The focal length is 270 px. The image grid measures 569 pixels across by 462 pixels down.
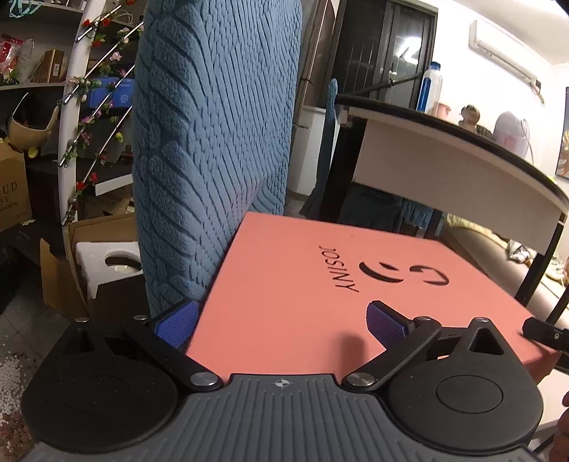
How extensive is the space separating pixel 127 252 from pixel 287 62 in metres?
0.504

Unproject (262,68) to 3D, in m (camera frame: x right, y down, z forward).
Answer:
(-0.021, -0.182, 0.244)

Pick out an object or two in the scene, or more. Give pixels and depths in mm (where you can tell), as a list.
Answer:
- dark-edged desk (444, 156): 493 mm
- salmon-pink box lid (302, 277)

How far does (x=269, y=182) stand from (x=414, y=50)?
2.474m

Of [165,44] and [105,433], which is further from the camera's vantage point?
[165,44]

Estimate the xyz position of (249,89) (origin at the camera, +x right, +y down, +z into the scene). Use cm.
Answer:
(-3.2, -14.4, 22.7)

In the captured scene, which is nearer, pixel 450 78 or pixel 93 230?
pixel 93 230

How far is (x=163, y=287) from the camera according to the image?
0.161 m

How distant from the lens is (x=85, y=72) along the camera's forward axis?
43.7 centimetres

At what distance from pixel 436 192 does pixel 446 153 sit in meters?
0.096

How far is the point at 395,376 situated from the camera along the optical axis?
6.4 centimetres

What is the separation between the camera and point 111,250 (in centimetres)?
52.1

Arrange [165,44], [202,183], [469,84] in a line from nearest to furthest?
[165,44]
[202,183]
[469,84]

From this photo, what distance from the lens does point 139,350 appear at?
0.074 meters

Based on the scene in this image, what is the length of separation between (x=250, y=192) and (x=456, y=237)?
1975mm

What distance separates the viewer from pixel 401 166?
0.537m

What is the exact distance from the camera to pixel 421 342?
7.6cm

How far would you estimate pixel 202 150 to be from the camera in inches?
5.99
